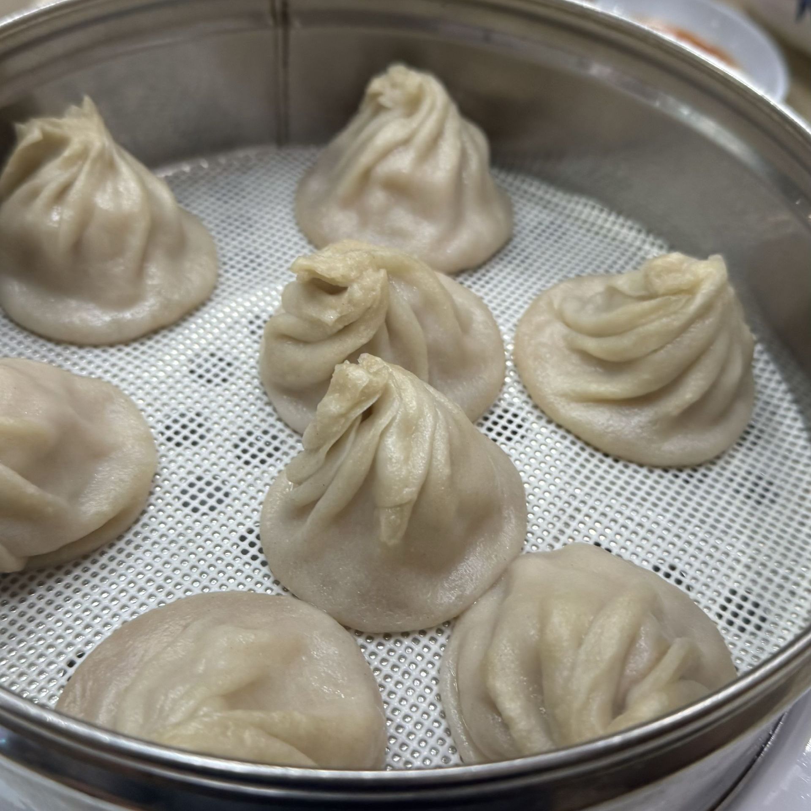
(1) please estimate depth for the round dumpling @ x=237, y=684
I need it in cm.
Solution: 21.5
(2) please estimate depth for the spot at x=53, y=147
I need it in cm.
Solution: 28.5
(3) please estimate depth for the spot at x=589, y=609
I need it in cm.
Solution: 23.1
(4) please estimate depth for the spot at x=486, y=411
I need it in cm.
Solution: 28.2
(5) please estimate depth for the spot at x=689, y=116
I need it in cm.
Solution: 29.7
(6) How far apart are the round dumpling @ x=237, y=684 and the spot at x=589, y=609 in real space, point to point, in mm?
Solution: 66
